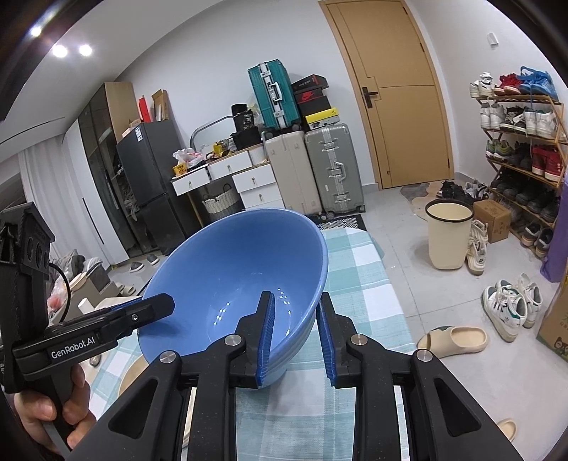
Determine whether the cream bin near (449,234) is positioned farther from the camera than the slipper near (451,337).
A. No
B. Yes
B
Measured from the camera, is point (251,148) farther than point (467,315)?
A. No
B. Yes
B
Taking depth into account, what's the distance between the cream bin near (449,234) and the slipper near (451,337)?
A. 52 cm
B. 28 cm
A
